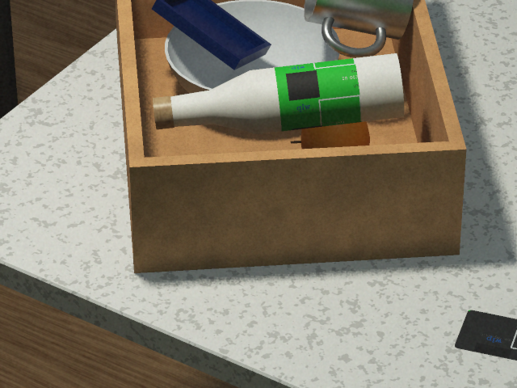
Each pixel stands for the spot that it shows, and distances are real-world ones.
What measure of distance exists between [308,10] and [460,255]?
0.313 metres

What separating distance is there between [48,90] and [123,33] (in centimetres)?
16.7

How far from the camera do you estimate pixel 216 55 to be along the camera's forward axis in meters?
2.240

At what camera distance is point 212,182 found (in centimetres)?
201.6

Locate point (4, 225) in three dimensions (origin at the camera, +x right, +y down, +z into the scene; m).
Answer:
(-0.238, 0.029, 2.128)

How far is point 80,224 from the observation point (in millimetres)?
2129

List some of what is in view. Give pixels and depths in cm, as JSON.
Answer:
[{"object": "bottle", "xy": [293, 97], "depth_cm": 209.1}]

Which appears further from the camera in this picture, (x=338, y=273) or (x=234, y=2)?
(x=234, y=2)

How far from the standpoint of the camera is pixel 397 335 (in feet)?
6.562

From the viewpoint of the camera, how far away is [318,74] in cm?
209.7

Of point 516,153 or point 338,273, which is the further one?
point 516,153

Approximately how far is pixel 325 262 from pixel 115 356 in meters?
1.028

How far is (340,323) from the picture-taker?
6.605ft

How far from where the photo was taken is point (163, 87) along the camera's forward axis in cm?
230.5

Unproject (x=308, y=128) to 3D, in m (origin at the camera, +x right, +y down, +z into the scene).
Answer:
(0.047, -0.062, 2.120)

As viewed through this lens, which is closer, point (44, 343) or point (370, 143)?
point (370, 143)

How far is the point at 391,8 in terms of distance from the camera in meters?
2.199

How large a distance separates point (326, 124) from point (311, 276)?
0.484 feet
